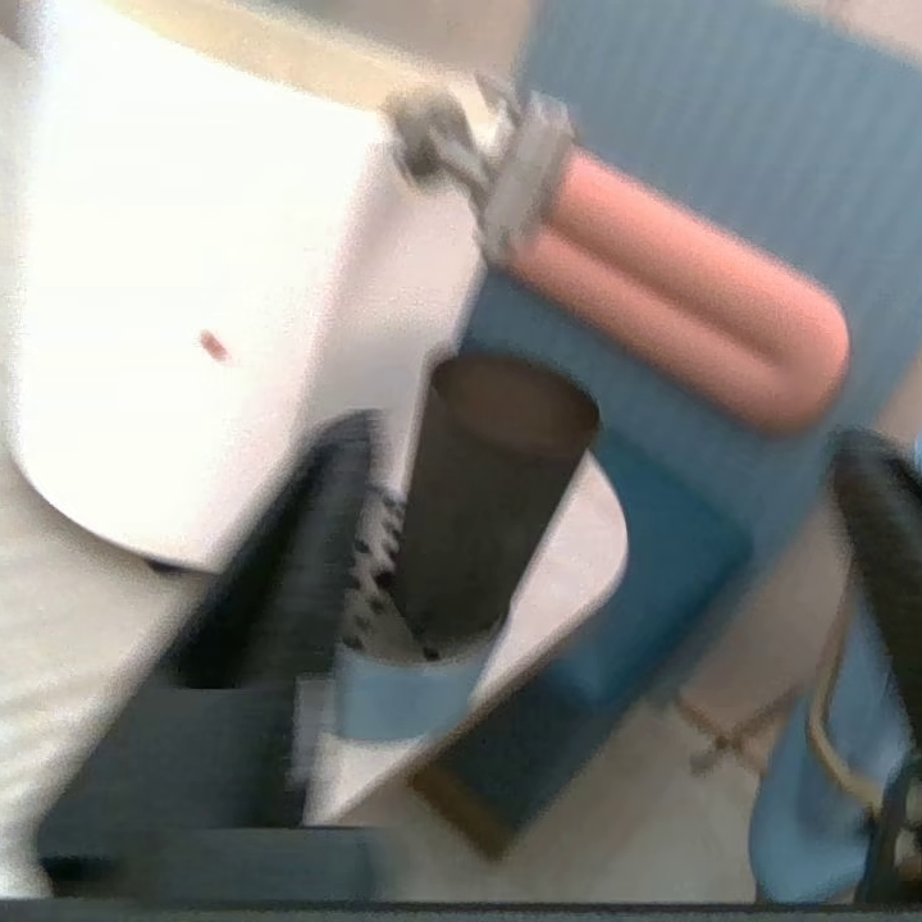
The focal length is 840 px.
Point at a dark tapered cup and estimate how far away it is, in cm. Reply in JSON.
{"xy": [537, 411], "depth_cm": 39.0}
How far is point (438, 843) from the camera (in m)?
1.241
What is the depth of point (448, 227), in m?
0.384
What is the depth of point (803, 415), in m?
1.290
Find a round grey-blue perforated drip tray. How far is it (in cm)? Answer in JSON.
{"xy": [406, 680], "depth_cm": 37.2}
